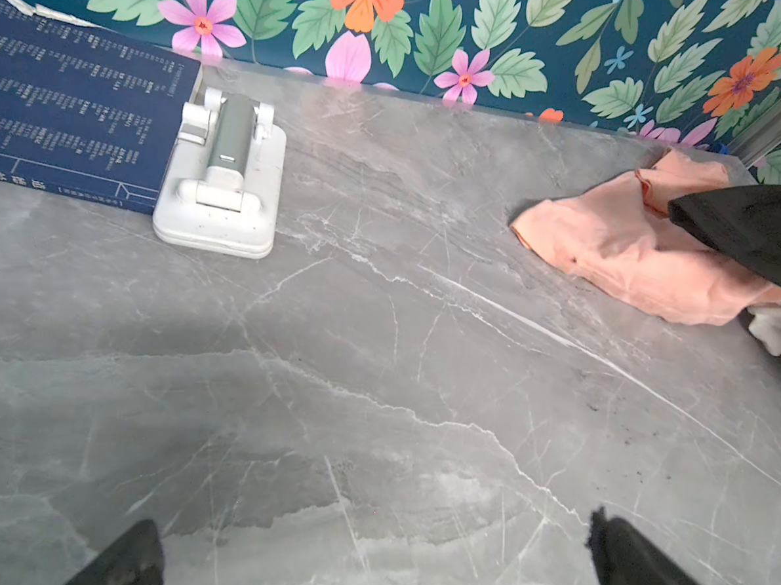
1. If you counted objects on each side of the photo's vertical midline, which side's count, left or right, would leave out the cloth seen at [604, 236]?
left
2. Should someone behind the camera, looking the same way, grab the cloth seen at [604, 236] with their right or left hand if they want to reach across their body?
left
